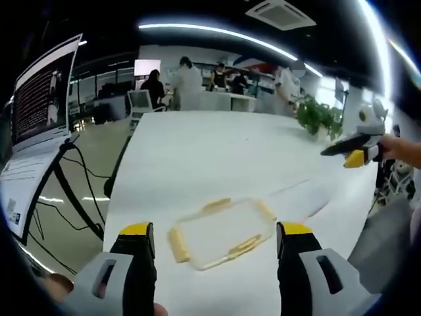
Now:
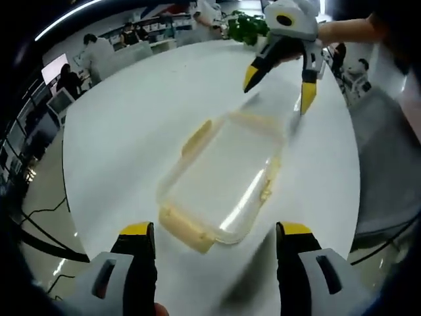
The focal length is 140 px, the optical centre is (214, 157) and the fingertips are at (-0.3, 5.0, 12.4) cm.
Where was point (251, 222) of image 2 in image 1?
[216, 264]
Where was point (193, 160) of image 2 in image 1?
[206, 215]
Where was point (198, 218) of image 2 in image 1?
[189, 244]
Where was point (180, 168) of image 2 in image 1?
[197, 215]
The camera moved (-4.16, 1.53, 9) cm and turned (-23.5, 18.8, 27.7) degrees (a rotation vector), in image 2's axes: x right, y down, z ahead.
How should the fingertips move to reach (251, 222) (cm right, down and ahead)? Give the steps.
Same point in image 1: (216, 264)
Lens distortion: too large to triangulate
Estimated depth ≈ 12.9 cm
Right of the camera ≈ 3.8 cm
Down from the camera ≈ 6.7 cm
Offset = (right, down, depth) - fingertips = (3.8, 6.7, 12.9) - (-0.3, 5.0, 12.4) = (4.1, 1.7, 0.5) cm
Between the fingers? maybe
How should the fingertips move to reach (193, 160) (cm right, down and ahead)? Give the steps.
Same point in image 1: (206, 215)
Lens distortion: too large to triangulate
Estimated depth ≈ 17.8 cm
Right of the camera = (x - centre x) · depth / focal length = (193 - 214) · 17.8 / 140 = -2.7 cm
Down from the camera = (y - centre y) · depth / focal length = (160 - 157) · 17.8 / 140 = 0.4 cm
Offset = (right, down, depth) - fingertips = (-2.7, 0.4, 17.8) - (-0.3, 5.0, 12.4) = (-2.4, -4.6, 5.4) cm
Between the fingers? no
